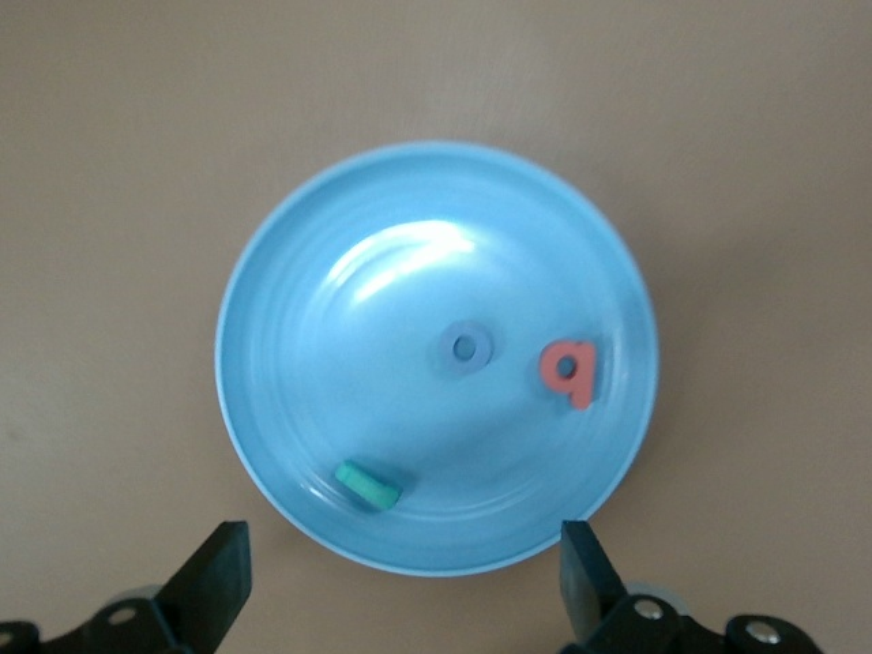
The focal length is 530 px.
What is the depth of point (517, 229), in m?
0.242
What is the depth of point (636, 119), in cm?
24.3
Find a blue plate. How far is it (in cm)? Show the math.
Position in the image: (312, 286)
Edge pixels: (215, 359), (657, 359)
Apparent span = 657 - 215 = 442 px
True span: about 19.7 cm
Depth = focal length * true span / apparent span = 530 * 19.7 / 442 = 23.6 cm
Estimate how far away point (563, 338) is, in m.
0.251
